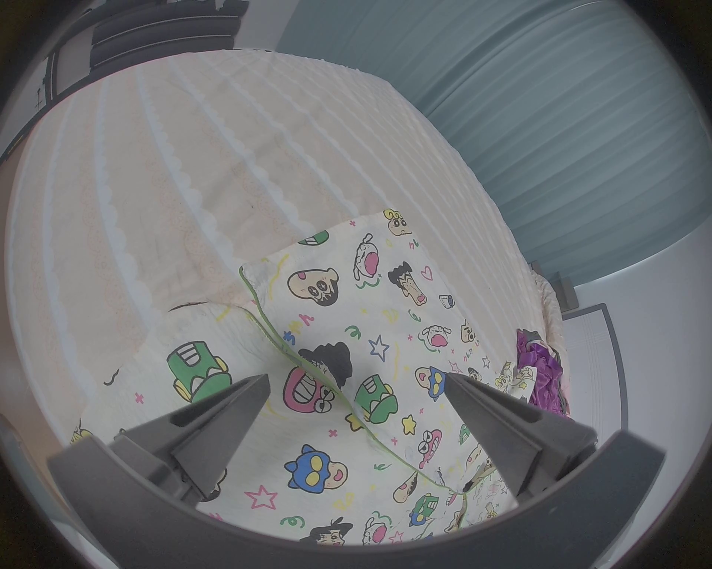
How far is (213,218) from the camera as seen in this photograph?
0.144 m

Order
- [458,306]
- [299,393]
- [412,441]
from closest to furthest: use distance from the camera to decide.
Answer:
[299,393] → [412,441] → [458,306]

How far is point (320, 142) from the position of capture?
0.256 m

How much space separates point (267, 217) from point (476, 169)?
1452mm

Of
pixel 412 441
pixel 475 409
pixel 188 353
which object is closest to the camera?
pixel 475 409

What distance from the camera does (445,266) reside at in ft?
1.060

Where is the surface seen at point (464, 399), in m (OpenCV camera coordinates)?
(0.049, 0.052, 0.072)

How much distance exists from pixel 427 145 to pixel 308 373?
753mm

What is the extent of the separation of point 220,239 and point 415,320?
226mm

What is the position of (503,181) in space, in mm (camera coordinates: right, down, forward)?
(994, -691, 998)

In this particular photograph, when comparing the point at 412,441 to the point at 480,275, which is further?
the point at 480,275

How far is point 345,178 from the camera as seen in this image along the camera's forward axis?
25.4 centimetres

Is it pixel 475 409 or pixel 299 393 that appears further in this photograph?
pixel 299 393

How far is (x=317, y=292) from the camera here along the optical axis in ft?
0.581

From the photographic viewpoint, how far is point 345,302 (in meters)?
0.190

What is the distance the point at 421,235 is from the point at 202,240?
0.988 ft

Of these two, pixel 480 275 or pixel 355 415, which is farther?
pixel 480 275

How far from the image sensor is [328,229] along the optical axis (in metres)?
0.206

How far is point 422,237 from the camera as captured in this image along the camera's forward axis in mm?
312

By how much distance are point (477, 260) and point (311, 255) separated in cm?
41.6

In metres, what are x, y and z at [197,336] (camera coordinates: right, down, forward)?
(-0.110, 0.036, 0.109)

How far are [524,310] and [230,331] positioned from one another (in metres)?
0.878

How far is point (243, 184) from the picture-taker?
169 millimetres
